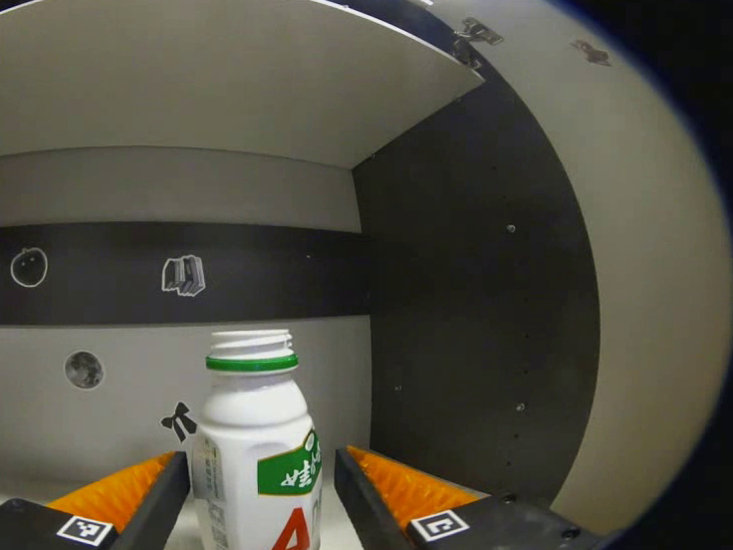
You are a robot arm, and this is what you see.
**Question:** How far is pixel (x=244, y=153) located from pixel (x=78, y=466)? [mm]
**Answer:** Around 453 millimetres

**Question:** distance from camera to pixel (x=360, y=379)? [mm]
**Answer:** Around 375 millimetres

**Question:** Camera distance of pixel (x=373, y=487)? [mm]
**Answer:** Around 102 millimetres

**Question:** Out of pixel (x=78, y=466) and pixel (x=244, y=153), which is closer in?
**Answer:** Pixel (x=78, y=466)

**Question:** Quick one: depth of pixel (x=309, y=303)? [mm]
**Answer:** Around 346 millimetres

